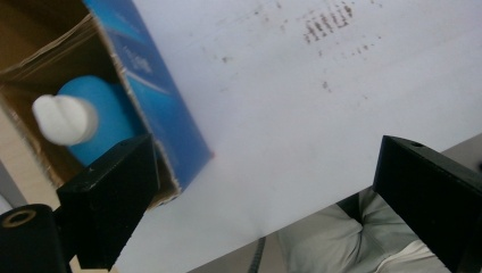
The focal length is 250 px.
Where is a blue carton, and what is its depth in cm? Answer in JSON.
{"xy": [142, 71], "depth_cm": 23.2}
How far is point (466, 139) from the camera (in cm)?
34.4
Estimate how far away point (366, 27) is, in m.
0.332
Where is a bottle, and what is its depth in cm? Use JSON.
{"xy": [88, 118], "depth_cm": 16.6}
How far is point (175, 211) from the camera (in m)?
0.365
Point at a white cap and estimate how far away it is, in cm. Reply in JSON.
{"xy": [64, 113], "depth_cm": 15.7}
